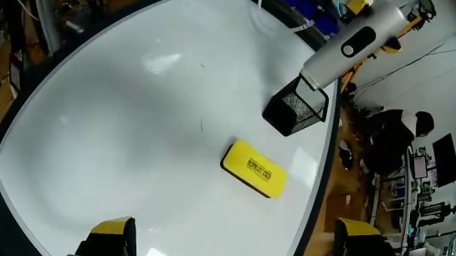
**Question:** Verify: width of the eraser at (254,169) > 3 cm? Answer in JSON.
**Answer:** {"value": true}

